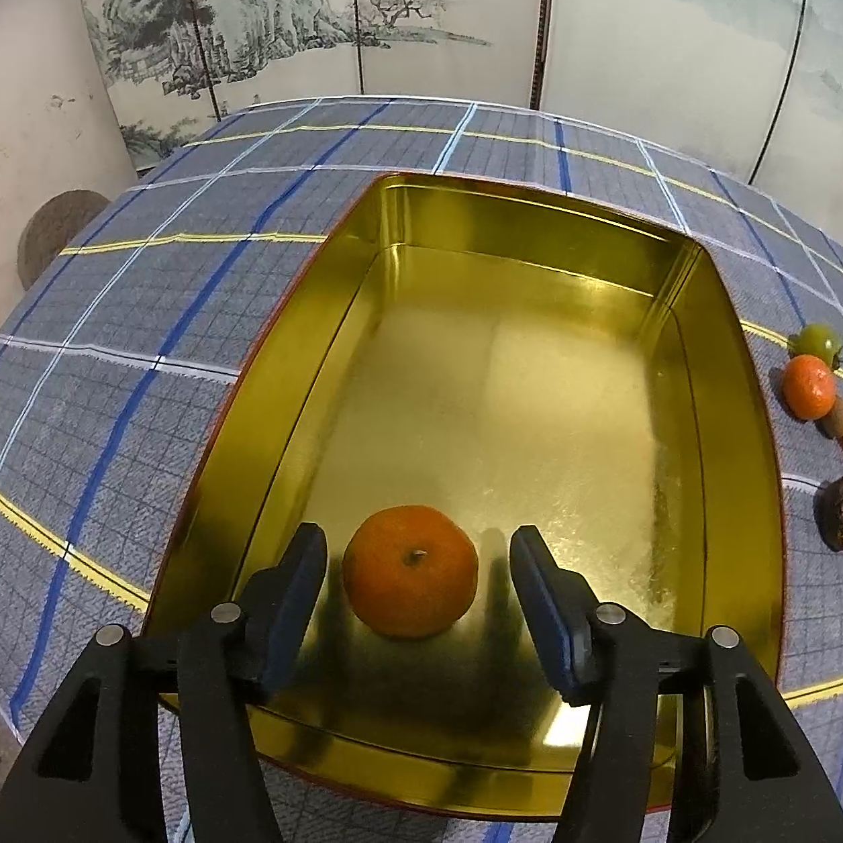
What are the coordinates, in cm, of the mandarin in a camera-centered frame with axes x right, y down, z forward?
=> -0.1, 3.9, 10.5
